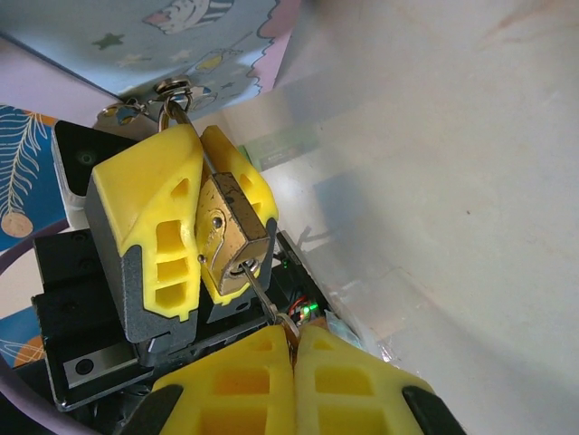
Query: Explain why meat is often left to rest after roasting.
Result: Resting lets the juices settle back through the meat, so less runs out when it is carved.
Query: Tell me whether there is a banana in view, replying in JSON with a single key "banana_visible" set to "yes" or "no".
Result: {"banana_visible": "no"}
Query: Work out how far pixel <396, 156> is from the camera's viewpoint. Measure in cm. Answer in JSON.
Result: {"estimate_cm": 9.5}
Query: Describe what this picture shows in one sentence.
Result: Yellow and black robotic gripper fingers hold a worn brass padlock near a box with a metal latch, while another pair of yellow fingers at the bottom edge grips a key at the lock, all above a pale surface.
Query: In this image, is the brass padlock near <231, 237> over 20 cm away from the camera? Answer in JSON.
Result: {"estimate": false}
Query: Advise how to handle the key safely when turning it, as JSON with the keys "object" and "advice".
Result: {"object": "key", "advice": "Grip it firmly by its head, keep it aligned with the keyhole, and turn it gently without bending or forcing it."}
